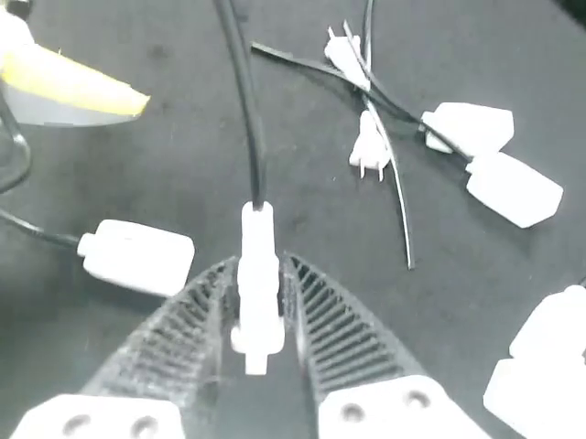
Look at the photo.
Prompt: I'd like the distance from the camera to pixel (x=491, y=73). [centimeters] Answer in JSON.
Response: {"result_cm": 33.2}

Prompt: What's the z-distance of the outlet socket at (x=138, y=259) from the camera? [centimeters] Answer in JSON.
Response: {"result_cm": 22.8}

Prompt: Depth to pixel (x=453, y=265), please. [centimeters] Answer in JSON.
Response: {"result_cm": 26.4}

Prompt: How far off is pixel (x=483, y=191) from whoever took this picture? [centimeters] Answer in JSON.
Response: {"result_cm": 27.8}

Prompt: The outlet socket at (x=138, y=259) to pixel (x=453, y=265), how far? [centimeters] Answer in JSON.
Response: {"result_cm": 19.0}

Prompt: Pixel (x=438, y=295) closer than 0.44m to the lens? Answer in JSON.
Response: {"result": true}

